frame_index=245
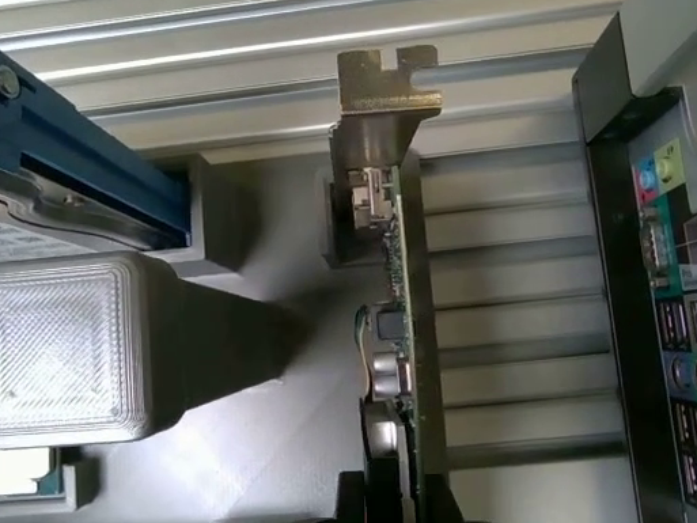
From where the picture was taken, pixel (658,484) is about 18.9 cm away.
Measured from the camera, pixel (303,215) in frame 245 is 22.5 cm away.
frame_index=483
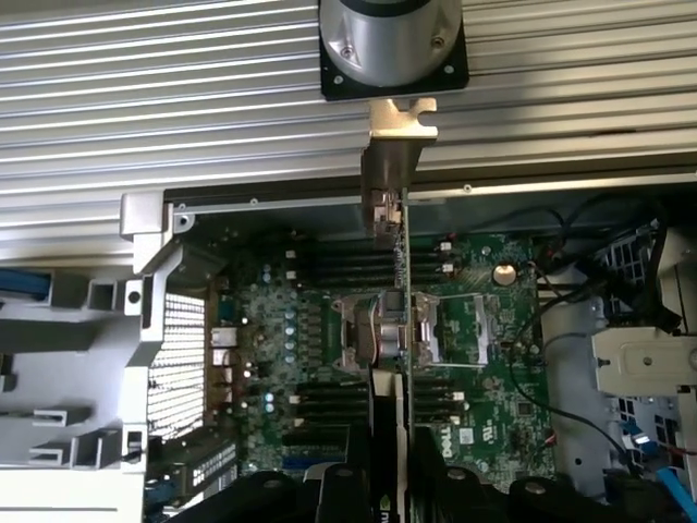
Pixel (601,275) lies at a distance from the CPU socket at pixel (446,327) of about 14.4 cm.
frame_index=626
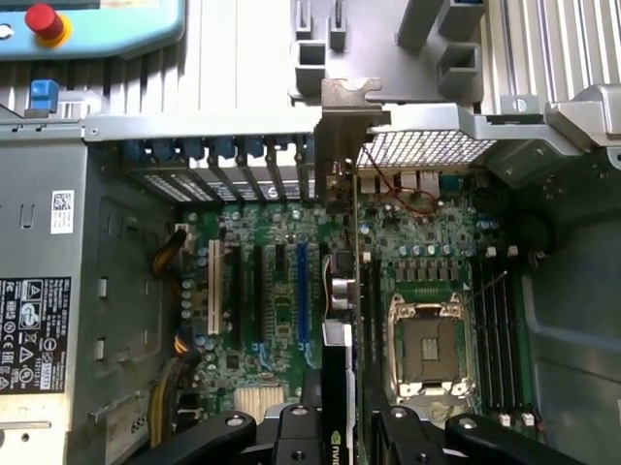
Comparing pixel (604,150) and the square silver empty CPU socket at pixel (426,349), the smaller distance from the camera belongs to pixel (604,150).
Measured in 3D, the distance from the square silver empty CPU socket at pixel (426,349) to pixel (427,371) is 2.0 cm.
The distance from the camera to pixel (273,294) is 36.1 cm.
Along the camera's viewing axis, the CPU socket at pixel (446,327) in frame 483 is 40.2 cm out.
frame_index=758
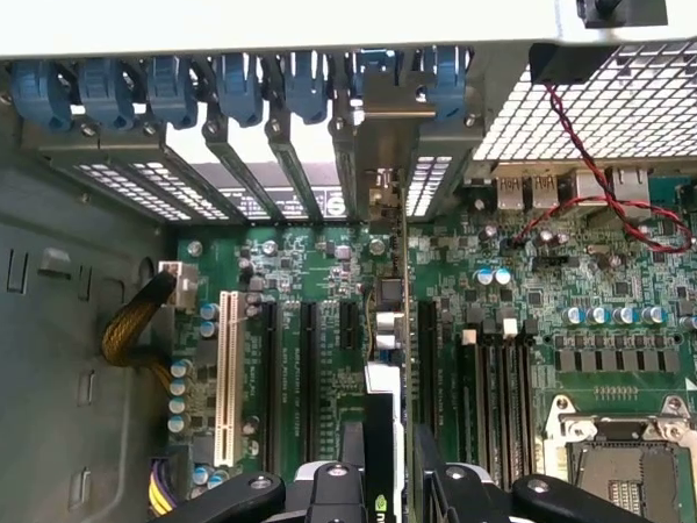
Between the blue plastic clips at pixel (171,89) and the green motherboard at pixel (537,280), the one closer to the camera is the blue plastic clips.
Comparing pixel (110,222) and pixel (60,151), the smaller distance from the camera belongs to pixel (60,151).
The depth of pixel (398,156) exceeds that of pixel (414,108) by 2.6 cm.
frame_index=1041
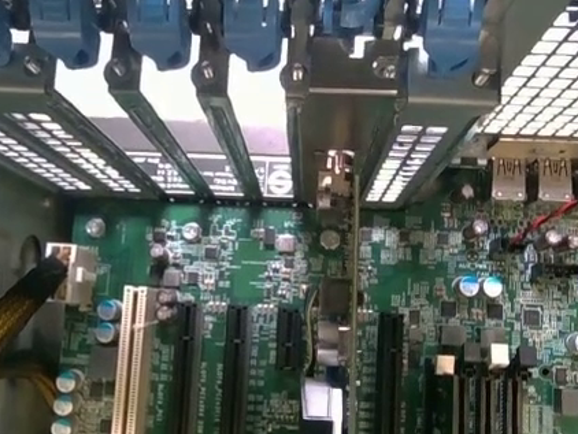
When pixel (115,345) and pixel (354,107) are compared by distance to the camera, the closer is pixel (354,107).
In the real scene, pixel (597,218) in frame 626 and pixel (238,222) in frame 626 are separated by 28.8 cm, point to point.
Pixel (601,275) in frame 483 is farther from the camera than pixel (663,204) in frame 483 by 7.3 cm.
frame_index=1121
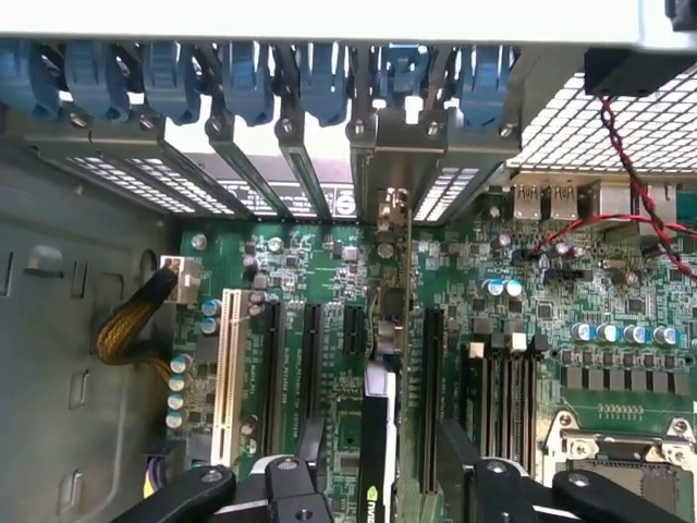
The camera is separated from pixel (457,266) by 22.4 cm.
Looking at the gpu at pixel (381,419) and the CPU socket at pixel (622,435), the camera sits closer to the gpu.
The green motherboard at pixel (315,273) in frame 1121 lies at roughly 22.7 cm from the camera.
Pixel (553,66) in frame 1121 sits 10.8 cm from the camera.
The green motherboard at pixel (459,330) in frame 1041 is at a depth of 21.5 cm.
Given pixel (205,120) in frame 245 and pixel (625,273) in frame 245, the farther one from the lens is pixel (205,120) in frame 245.
